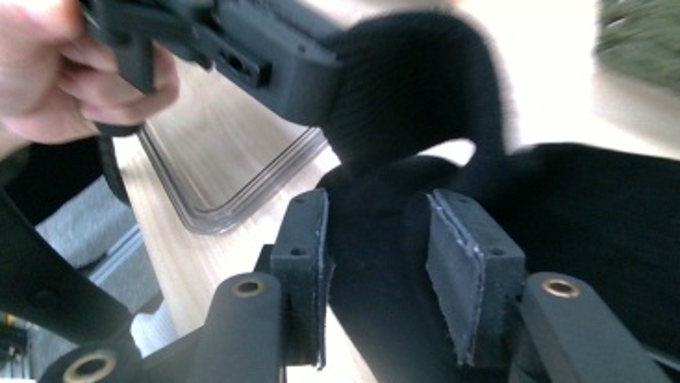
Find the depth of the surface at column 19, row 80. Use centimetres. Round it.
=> 16 centimetres, roughly.
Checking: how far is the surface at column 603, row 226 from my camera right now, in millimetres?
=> The depth is 121 millimetres.
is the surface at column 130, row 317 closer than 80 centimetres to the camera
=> yes
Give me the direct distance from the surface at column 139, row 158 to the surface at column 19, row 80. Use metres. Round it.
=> ~0.14 metres
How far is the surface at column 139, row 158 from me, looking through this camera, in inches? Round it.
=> The camera is 12 inches from the surface at column 139, row 158.
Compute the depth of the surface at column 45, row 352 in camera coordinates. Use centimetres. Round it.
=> I'd say 126 centimetres.
